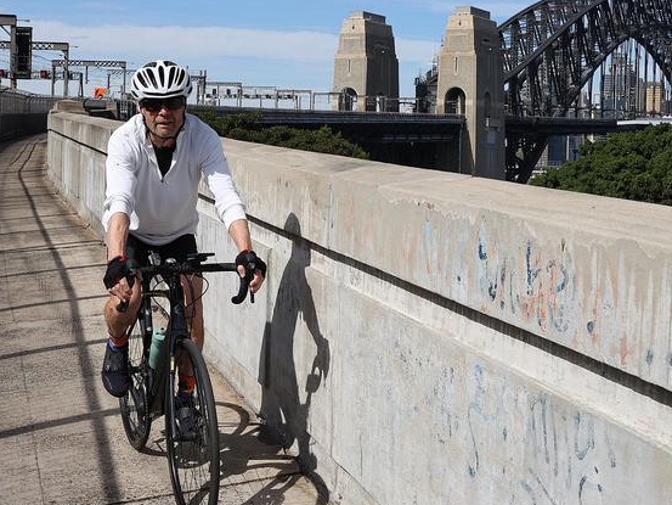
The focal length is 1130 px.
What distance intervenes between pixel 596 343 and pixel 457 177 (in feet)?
5.46

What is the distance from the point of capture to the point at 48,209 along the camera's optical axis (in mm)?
17669

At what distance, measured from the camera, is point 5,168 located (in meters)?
31.0

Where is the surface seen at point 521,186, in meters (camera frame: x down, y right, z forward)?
(-0.22, 0.64, 3.87)

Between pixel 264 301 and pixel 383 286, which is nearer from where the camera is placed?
pixel 383 286

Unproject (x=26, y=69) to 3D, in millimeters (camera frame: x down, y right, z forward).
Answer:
(-9133, -15525, 56684)

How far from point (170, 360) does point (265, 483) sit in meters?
0.83

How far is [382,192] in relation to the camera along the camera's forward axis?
415cm

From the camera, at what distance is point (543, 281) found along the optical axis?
2.98 meters

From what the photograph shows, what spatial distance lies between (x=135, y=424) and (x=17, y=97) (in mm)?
69938

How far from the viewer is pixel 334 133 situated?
7776 cm

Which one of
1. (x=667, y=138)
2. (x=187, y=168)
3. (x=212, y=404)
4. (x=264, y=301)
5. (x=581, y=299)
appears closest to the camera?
(x=581, y=299)

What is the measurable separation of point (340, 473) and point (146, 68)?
183 centimetres

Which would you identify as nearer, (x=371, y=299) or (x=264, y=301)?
(x=371, y=299)

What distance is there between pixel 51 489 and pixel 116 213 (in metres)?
1.24

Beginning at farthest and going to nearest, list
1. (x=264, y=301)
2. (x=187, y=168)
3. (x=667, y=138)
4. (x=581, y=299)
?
(x=667, y=138) > (x=264, y=301) > (x=187, y=168) > (x=581, y=299)

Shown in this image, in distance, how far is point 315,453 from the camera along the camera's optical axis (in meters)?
4.97

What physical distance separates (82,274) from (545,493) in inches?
324

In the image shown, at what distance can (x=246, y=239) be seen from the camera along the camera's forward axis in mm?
4583

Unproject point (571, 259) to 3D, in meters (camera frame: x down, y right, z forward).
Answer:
(0.02, 0.59, 2.84)

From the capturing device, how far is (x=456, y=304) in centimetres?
361

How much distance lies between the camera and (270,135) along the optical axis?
65532 mm

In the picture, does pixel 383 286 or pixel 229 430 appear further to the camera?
pixel 229 430
